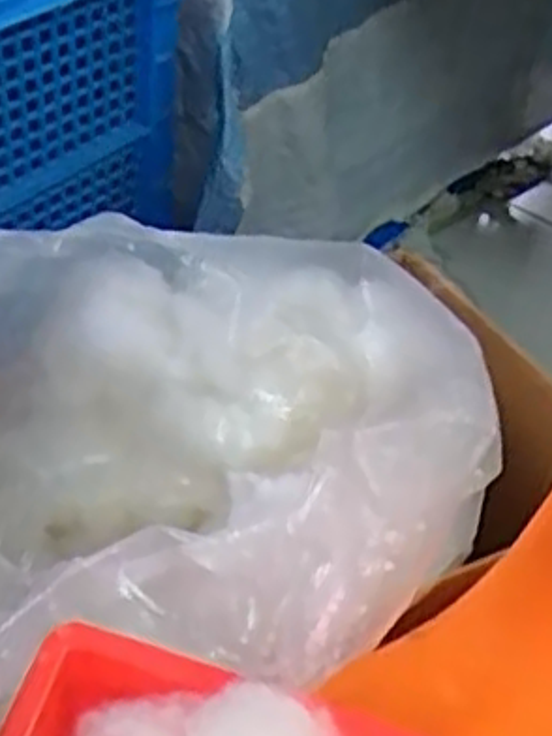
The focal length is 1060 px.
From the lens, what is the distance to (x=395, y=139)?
1.20m

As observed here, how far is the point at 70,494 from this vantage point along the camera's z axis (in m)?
0.69

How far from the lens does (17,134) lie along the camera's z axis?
0.73 meters

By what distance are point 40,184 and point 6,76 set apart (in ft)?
0.34

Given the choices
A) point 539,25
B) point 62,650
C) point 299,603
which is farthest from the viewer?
point 539,25

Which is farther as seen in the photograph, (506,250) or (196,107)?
(506,250)

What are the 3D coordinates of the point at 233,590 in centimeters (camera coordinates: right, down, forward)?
(-2.3, 11.8, 57.7)

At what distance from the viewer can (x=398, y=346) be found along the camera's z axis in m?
0.72

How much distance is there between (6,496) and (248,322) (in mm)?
196

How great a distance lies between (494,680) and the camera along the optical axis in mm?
609

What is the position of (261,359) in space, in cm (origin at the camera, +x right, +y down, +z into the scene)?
(-1.0, -0.6, 70.6)

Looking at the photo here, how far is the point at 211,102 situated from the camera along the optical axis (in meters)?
0.83

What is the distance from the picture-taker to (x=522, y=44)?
1.27 m

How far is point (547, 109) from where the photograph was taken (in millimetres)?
1395

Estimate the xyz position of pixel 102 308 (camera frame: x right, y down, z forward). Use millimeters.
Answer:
(-113, -38, 682)

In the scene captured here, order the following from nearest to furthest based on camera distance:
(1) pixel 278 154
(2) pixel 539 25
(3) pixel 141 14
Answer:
1. (3) pixel 141 14
2. (1) pixel 278 154
3. (2) pixel 539 25

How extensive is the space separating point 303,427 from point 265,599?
0.16 meters

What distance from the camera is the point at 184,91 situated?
0.84 m

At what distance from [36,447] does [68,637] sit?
0.858ft

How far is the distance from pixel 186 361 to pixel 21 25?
249 millimetres

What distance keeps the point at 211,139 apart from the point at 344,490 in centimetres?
36.4

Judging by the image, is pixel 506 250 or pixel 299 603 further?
pixel 506 250

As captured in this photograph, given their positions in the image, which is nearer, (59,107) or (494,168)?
(59,107)
